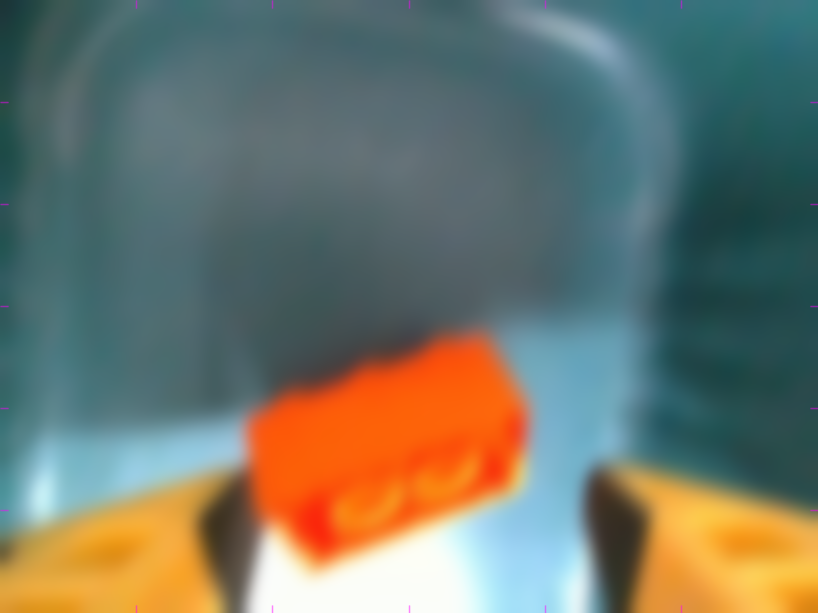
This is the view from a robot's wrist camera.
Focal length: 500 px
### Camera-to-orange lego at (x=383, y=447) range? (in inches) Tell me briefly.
Depth: 3.4 in.

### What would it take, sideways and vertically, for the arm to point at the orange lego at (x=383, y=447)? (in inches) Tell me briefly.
Move 0.3 in left and 0.5 in up.

